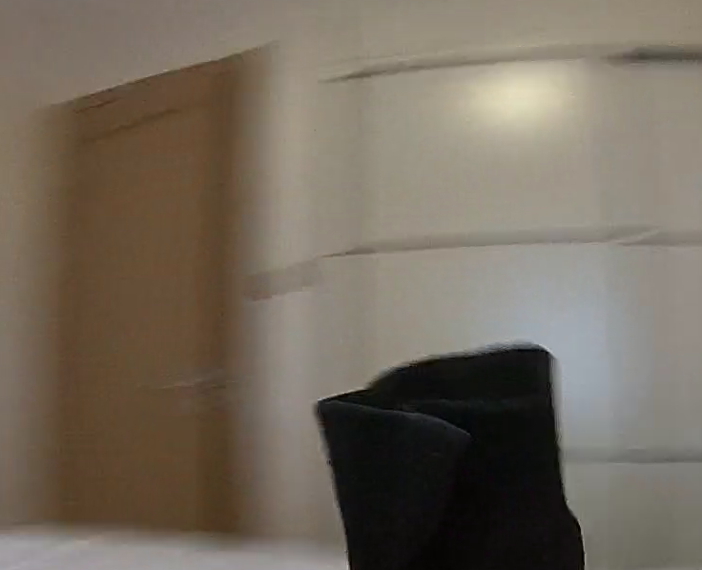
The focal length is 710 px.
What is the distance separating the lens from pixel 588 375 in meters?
2.033

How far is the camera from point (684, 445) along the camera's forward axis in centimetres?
189.1

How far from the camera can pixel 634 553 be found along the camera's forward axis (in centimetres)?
190.3

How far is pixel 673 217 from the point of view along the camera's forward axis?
201.6 centimetres

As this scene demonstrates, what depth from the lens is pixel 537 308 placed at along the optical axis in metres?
2.110

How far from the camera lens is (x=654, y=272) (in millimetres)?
2005

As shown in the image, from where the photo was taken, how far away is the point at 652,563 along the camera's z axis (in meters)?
1.873

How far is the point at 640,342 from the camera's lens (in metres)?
1.987

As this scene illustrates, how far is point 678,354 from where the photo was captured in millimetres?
1939

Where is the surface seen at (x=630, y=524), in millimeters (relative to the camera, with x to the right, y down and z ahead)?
(840, 688, 1923)
